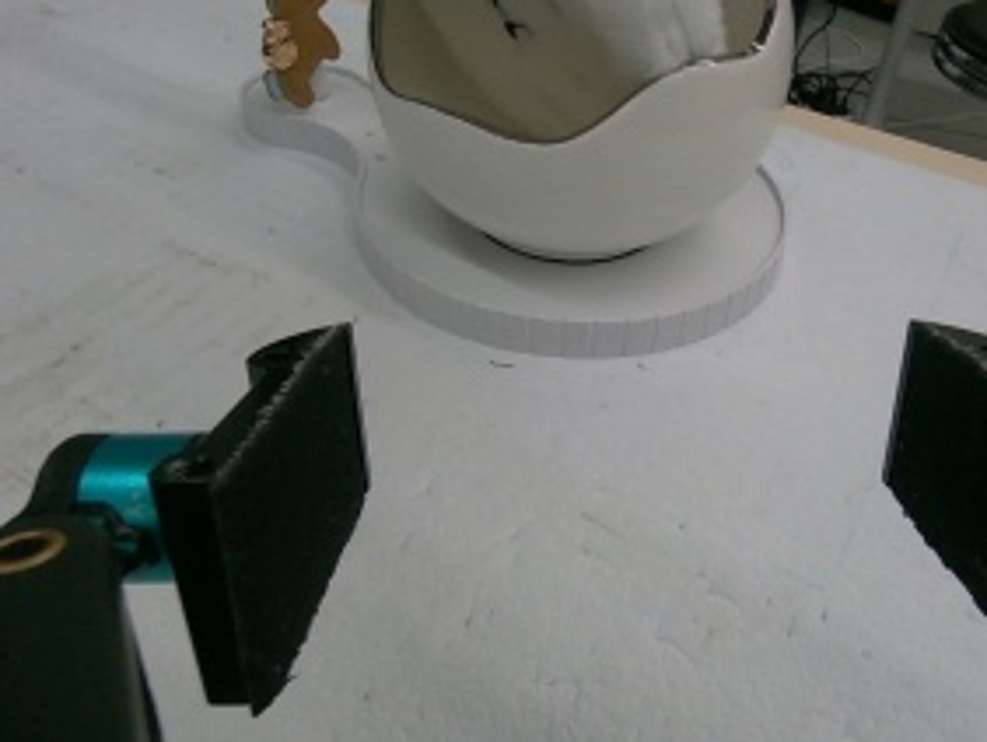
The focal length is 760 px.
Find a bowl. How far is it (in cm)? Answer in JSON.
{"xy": [635, 141], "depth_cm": 20.5}
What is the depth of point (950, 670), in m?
0.178
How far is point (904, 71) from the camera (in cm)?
214.0
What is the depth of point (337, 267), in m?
0.276
